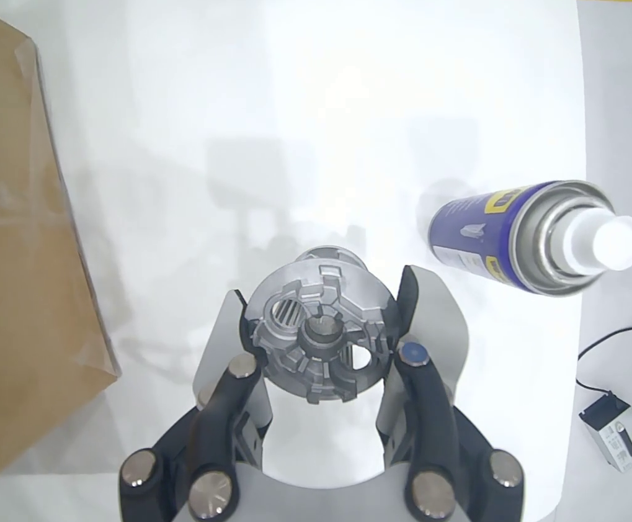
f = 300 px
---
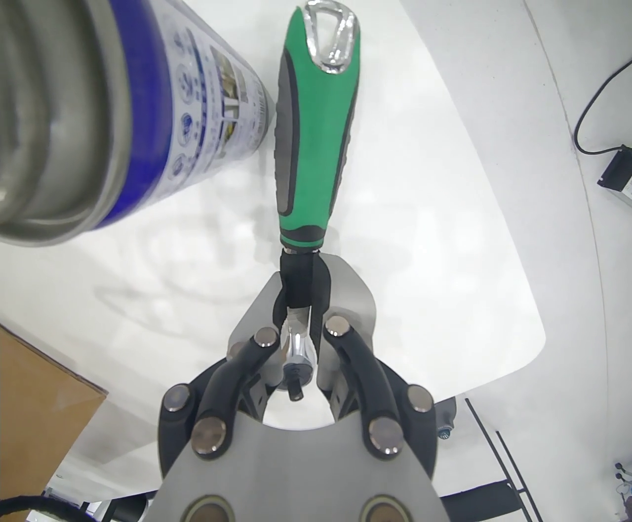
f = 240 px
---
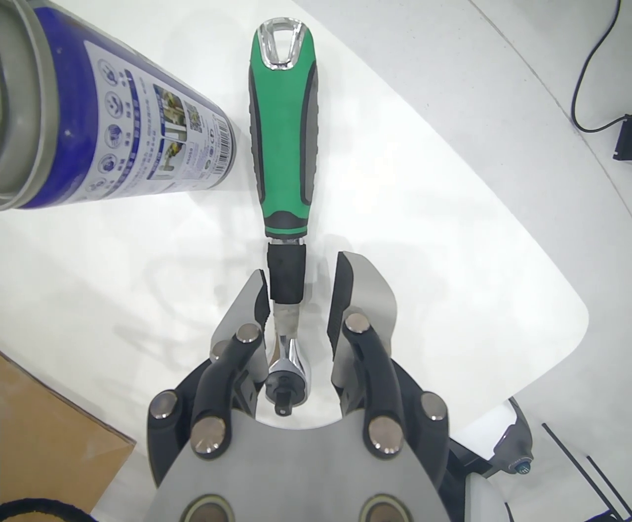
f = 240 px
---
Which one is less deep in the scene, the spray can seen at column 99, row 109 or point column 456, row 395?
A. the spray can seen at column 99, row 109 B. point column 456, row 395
A
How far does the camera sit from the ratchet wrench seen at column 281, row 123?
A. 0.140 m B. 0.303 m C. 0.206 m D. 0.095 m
D
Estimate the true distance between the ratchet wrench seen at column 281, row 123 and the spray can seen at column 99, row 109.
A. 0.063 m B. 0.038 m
A
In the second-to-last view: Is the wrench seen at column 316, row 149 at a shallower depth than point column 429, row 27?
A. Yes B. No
A
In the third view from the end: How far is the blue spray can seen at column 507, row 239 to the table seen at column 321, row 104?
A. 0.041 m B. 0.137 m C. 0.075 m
B
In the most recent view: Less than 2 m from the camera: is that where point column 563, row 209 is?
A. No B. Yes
B
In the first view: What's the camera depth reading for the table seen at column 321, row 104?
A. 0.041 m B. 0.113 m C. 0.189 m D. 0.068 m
C
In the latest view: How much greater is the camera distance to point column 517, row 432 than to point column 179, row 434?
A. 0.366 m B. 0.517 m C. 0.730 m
B
